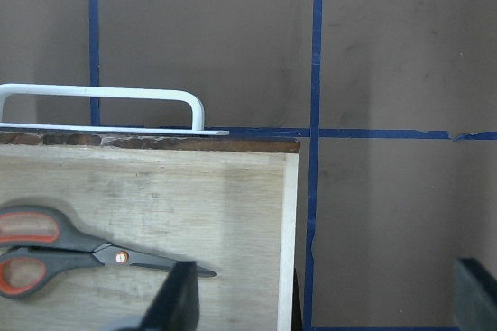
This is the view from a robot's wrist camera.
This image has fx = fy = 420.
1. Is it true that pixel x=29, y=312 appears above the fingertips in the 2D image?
no
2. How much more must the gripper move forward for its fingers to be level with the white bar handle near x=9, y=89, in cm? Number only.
16.6
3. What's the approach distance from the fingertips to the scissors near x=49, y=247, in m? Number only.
0.190
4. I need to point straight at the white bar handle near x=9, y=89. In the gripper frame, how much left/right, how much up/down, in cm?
left: 22.8, up: 6.3
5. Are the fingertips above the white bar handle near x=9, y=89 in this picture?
no
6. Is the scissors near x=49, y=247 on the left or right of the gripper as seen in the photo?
left
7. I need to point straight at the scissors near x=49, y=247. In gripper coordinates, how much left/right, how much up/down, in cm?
left: 21.8, down: 7.3
